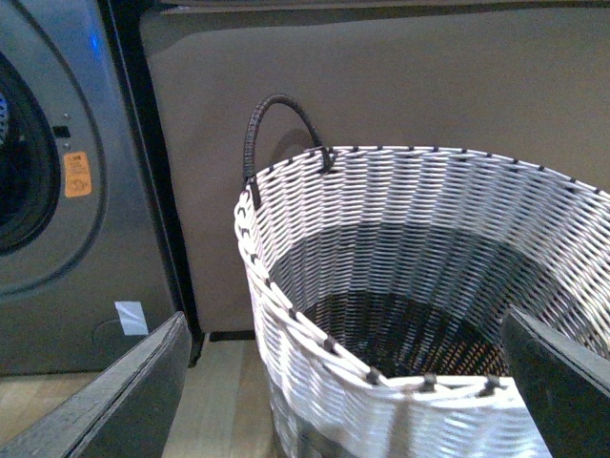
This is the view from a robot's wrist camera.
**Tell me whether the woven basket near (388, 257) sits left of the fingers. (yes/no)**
no

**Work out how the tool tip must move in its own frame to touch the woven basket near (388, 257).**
9.6 cm to the right, then 19.7 cm down, then 32.6 cm forward

